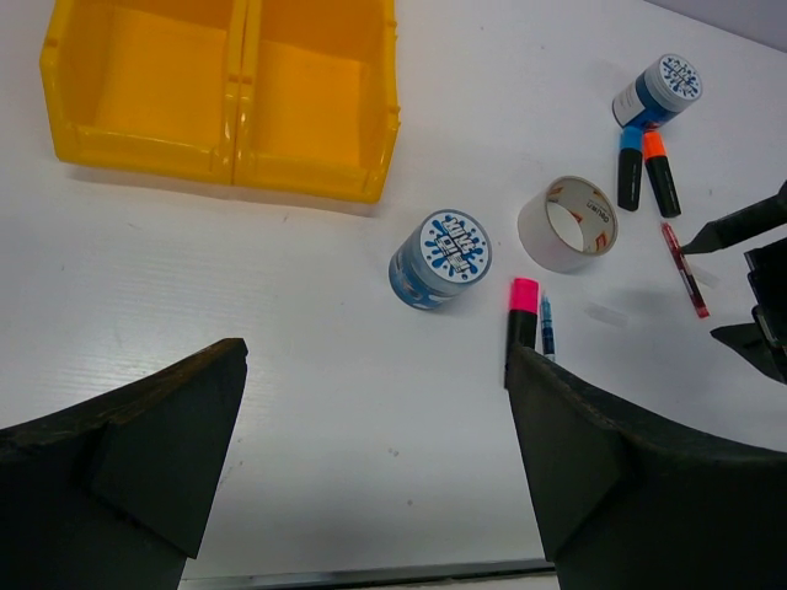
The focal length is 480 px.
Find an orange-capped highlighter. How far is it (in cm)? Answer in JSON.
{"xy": [657, 162], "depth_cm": 56.2}
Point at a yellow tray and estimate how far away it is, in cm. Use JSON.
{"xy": [250, 92], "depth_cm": 34.2}
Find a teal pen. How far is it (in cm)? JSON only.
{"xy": [547, 337], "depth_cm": 45.5}
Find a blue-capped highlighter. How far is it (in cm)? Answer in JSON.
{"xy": [630, 160], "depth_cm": 54.8}
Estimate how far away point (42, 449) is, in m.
0.066
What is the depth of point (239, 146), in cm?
35.6
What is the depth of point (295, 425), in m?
0.364
